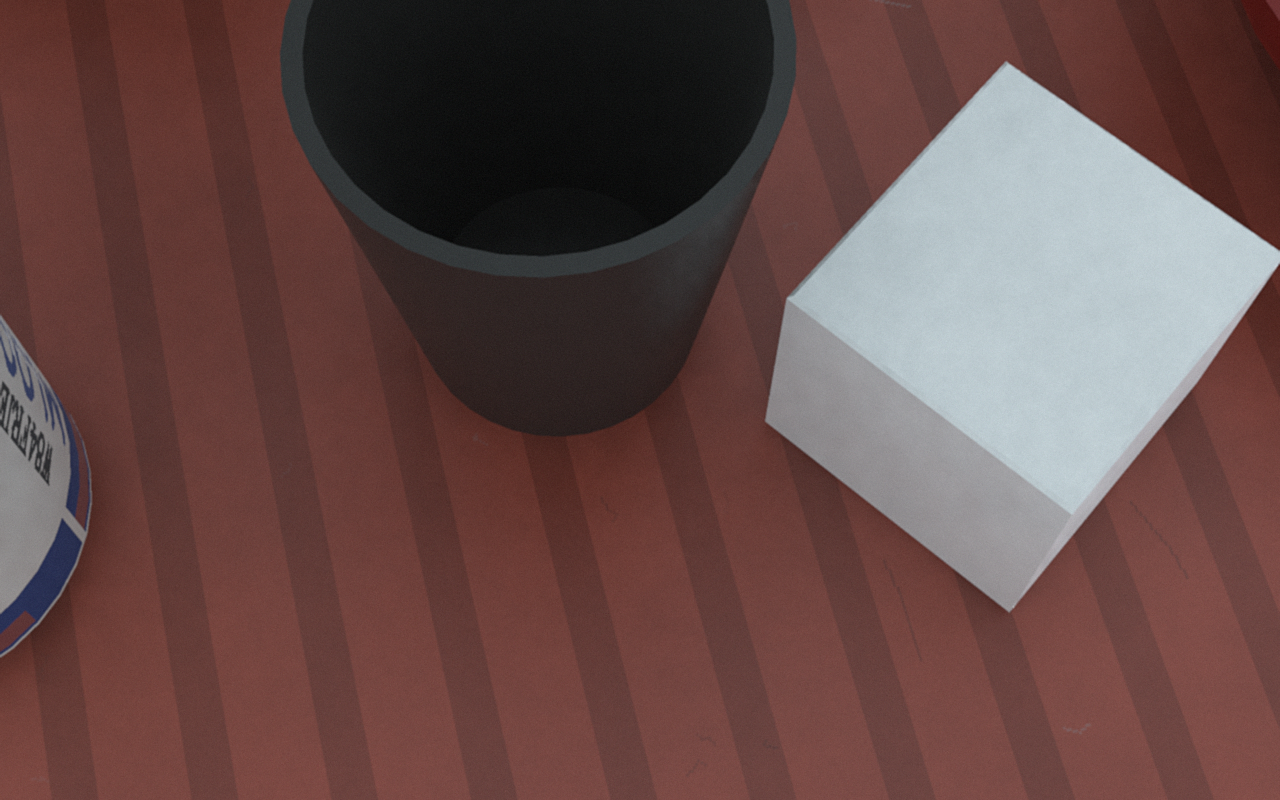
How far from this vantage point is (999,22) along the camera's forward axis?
35.3cm

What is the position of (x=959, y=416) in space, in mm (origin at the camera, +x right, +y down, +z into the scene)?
(45, 2, 269)

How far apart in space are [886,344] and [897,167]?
0.248ft

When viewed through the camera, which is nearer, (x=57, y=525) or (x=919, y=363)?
(x=919, y=363)

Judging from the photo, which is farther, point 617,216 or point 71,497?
point 617,216

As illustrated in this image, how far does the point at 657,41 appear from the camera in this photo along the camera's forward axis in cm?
29.3

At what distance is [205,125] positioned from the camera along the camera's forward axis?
343 mm

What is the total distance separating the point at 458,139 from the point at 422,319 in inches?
1.85

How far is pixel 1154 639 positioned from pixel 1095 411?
5.6 cm

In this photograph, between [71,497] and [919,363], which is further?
[71,497]

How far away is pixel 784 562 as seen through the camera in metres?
0.31

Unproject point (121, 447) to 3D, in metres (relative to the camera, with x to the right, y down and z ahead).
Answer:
(-0.087, 0.008, 0.319)

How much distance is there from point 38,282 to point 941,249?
6.18 inches

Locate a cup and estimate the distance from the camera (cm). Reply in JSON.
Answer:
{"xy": [543, 178], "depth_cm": 33.1}

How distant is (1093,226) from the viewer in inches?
11.07

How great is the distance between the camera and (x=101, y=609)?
12.12 inches

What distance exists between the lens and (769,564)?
0.31 m

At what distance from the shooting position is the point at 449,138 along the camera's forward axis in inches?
12.24
